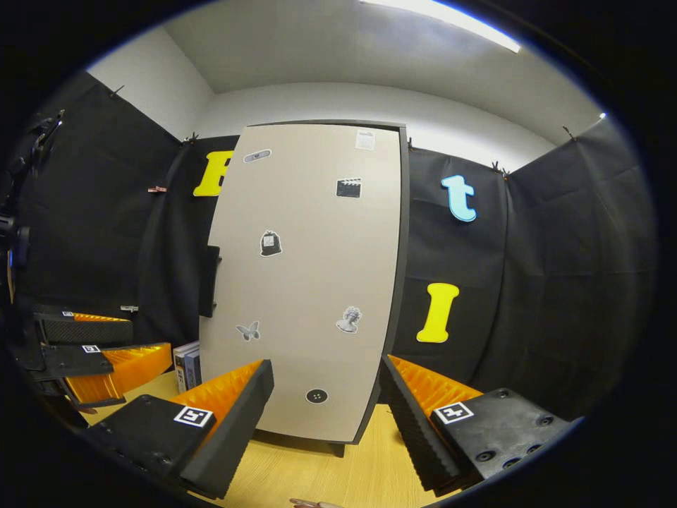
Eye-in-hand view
What's the distance from my viewpoint to point <326, 321>? Reply in plain English.
Roughly 13.5 inches from the viewpoint.
What's the distance from my viewpoint to point <353, 275>? Reply in plain English.
Roughly 13.8 inches from the viewpoint.
What's the distance from my viewpoint to point <319, 209>? Reply in plain English.
Roughly 14.7 inches from the viewpoint.
What's the distance from my viewpoint to point <283, 237>? Reply in plain English.
Roughly 14.7 inches from the viewpoint.
What's the distance from my viewpoint to point <496, 260>? Reply in plain English.
Roughly 33.1 inches from the viewpoint.
